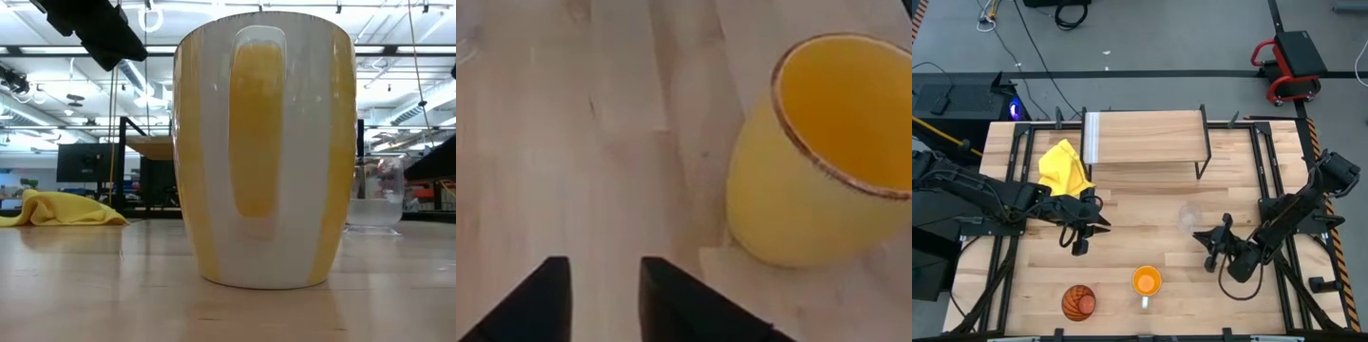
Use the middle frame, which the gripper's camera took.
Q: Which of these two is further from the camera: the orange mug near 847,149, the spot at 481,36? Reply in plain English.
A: When the orange mug near 847,149 and the spot at 481,36 are compared by camera distance, the farther is the spot at 481,36.
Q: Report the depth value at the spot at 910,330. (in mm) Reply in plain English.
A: In camera coordinates, the spot at 910,330 has a depth of 333mm.
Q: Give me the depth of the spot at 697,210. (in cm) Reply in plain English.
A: Relative to the camera, the spot at 697,210 sits at a depth of 33.8cm.
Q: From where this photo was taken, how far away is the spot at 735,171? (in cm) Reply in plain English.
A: The distance from the camera to the spot at 735,171 is 30.3cm.
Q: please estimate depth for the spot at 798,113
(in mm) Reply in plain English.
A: Looking through the camera, the spot at 798,113 is about 302mm away.
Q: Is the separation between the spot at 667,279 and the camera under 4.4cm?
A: Nope
